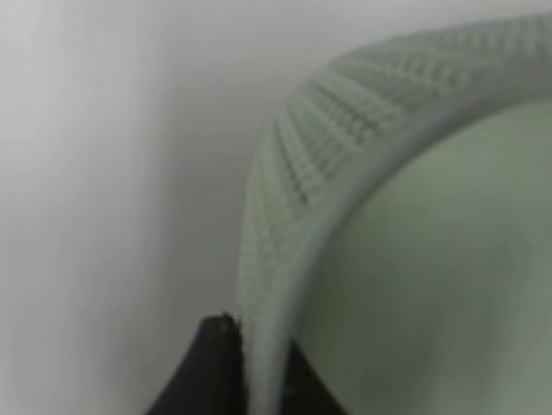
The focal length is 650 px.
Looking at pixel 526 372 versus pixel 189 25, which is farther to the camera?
pixel 526 372

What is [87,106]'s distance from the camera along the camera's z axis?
178 mm

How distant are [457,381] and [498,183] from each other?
61mm

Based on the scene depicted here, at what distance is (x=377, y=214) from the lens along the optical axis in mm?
174

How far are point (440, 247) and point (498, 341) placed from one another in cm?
3.6

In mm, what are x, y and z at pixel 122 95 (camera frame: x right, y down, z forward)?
(-43, -31, 179)

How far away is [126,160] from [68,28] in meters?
0.04

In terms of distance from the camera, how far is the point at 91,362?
0.20 metres

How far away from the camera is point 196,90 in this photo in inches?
7.21

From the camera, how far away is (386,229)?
0.17m

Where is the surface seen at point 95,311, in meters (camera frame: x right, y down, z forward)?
(-0.055, 0.032, 0.197)

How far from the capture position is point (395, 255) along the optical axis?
0.586 feet

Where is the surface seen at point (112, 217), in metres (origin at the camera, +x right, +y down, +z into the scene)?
(-0.048, 0.003, 0.189)

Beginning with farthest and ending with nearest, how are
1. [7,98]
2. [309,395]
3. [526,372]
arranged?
[526,372] > [7,98] > [309,395]

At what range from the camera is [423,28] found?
0.625ft

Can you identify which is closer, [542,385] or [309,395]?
[309,395]

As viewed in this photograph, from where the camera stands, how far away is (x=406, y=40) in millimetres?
188

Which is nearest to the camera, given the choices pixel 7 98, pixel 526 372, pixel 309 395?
pixel 309 395

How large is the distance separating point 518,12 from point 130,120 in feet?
0.38

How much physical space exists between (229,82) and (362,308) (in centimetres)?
7.4

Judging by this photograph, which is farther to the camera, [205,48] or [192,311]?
[192,311]

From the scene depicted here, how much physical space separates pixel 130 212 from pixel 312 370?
0.347 ft

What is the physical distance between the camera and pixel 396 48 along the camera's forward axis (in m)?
0.18
